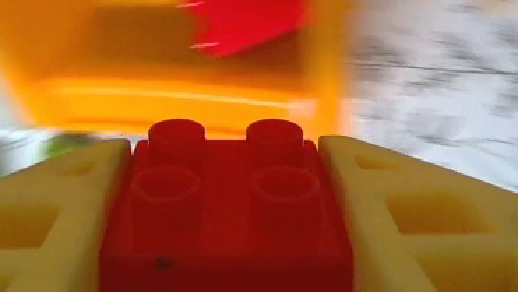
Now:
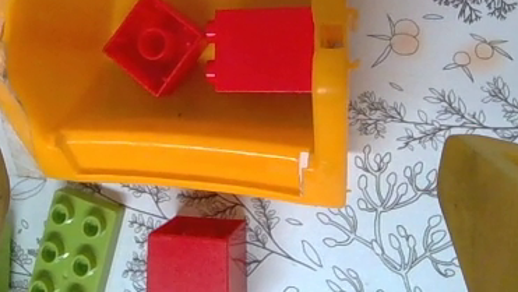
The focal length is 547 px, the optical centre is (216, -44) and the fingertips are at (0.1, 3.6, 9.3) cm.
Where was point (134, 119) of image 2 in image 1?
[125, 66]
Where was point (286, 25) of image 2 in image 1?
out of view
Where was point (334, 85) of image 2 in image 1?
[327, 27]
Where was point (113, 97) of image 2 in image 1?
[103, 43]
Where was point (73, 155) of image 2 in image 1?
[61, 104]
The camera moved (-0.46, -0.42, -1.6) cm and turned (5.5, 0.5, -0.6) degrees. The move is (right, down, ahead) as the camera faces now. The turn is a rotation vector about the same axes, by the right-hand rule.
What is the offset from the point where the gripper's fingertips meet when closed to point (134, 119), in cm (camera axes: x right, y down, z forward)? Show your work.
Match in image 1: (125, 66)
Lens distortion: small
Without the rotation = (125, 66) rotated by (-5.5, -0.5, 0.6) degrees = (116, 121)
Shift in x = 116 - 134 = -18 px
Pixels from centre = 116 - 216 = -100 px
Depth = (focal length * move right - pixels from centre * move ahead) / shift = (547 * (-0.46) - (-100) * (-1.6)) / (-18) = (-251.62 - 160) / (-18) = -411.62 / (-18) = 22.9 cm
Right of the camera = (x - centre x) * depth / focal length = (134 - 216) * 22.9 / 547 = -3.4 cm
Down from the camera = (y - centre y) * depth / focal length = (119 - (-44)) * 22.9 / 547 = 6.8 cm
Offset = (right, down, depth) - fingertips = (-3.4, 6.8, 22.9) - (0.1, 3.6, 9.3) = (-3.5, 3.2, 13.6) cm
Between the fingers? no
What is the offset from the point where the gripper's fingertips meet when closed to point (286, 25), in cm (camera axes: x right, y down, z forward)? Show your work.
Match in image 1: out of view, so can't triangulate
Depth by eye ~ 20.5 cm
Right of the camera = (x - centre x) * depth / focal length = (286 - 216) * 20.5 / 547 = 2.6 cm
Down from the camera = (y - centre y) * depth / focal length = (25 - (-44)) * 20.5 / 547 = 2.6 cm
Offset = (right, down, depth) - fingertips = (2.6, 2.6, 20.5) - (0.1, 3.6, 9.3) = (2.5, -1.0, 11.2) cm
Between the fingers? no
